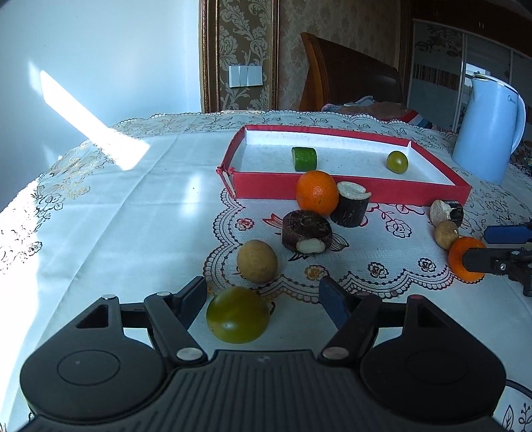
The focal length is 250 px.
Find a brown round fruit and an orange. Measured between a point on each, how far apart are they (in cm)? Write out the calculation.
Brown round fruit: pixel (256, 261), depth ≈ 16.3 cm
Orange: pixel (316, 193), depth ≈ 20.6 cm
Gap in the image plane ≈ 7.0 cm
Depth gap = 20.6 − 16.3 = 4.3 cm
Straight-line distance = √(gap in the image plane² + depth gap²) = √(7.0² + 4.3²) = 8.2 cm
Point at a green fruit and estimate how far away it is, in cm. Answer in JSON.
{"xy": [237, 314], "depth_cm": 11.8}
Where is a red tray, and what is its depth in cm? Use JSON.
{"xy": [396, 189], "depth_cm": 24.6}
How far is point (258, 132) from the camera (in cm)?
39.3
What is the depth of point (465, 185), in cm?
25.5
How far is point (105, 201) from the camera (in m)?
0.253
